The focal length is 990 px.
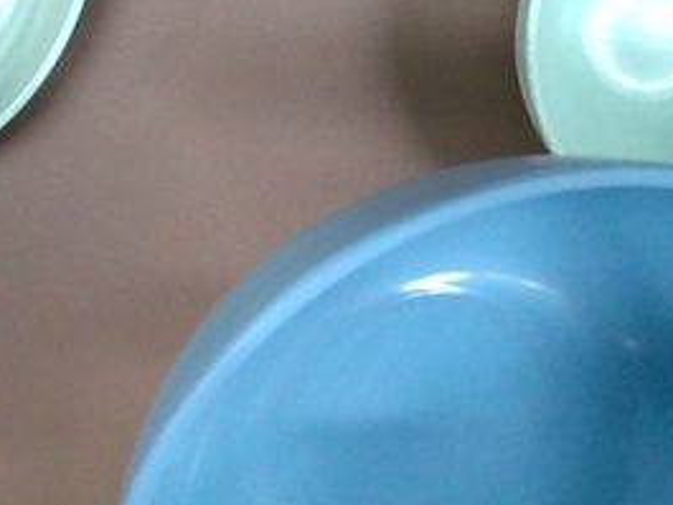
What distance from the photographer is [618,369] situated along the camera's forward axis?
0.196 m

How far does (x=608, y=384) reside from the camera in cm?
19.7

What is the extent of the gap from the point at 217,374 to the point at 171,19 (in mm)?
231

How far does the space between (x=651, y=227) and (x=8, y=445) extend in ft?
0.898

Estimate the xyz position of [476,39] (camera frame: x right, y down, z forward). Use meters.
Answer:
(0.048, -0.076, 0.358)

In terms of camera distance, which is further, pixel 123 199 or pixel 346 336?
pixel 123 199

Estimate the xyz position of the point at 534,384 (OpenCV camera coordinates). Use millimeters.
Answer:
(37, 25, 197)

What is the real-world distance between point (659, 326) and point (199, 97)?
0.201 m

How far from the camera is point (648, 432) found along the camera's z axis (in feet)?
0.650

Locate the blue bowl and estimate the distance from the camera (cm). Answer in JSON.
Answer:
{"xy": [582, 473], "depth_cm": 20.2}

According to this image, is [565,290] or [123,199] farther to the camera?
[123,199]

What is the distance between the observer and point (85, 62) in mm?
334

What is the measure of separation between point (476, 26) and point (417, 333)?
19.5 centimetres

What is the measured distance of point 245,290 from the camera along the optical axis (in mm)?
147

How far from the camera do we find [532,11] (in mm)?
303

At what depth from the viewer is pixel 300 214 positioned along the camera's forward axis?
363mm

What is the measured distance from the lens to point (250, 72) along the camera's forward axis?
346 mm
